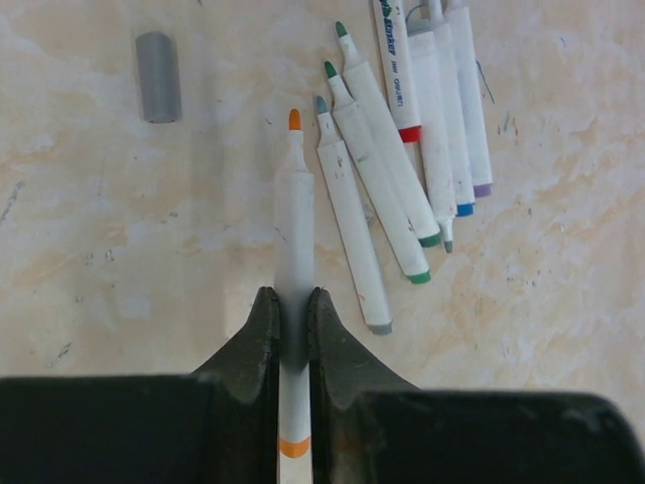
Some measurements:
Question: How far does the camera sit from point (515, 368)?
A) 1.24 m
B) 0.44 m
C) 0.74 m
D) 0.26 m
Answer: D)

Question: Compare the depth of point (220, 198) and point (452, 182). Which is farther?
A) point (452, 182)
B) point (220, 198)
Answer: A)

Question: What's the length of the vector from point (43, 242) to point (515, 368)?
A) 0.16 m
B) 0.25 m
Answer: B)

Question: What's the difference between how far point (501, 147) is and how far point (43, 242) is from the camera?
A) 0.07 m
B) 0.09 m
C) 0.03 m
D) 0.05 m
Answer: B)

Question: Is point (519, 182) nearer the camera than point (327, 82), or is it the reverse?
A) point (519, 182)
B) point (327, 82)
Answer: B)

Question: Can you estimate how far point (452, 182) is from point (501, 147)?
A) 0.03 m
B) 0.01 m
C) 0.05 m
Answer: C)

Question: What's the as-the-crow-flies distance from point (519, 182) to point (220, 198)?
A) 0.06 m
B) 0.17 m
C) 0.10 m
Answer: B)

